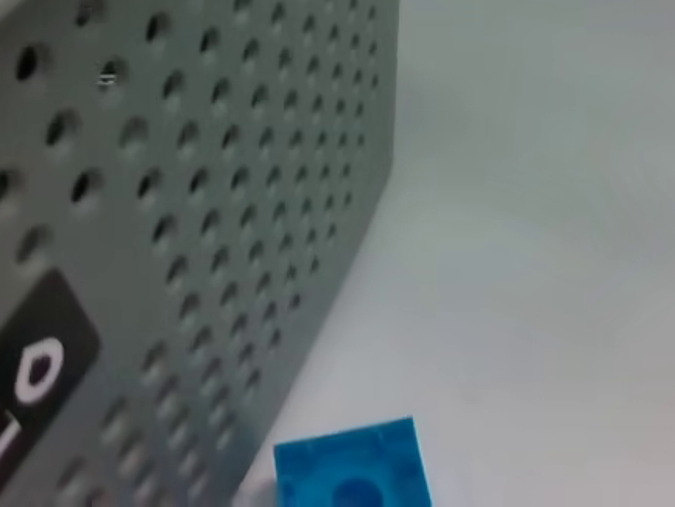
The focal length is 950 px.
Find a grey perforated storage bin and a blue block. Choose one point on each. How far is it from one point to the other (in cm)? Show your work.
Grey perforated storage bin: pixel (144, 53), depth ~ 12.5 cm
Blue block: pixel (368, 467), depth ~ 21.4 cm
Offset across the image ~ 8.9 cm
Depth offset = 21.4 - 12.5 = 8.9 cm
Distance = sqrt(offset across the image**2 + depth offset**2) = sqrt(8.9**2 + 8.9**2) = 12.6 cm
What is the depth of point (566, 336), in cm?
24.4
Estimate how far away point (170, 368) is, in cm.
15.7
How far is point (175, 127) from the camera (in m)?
0.137
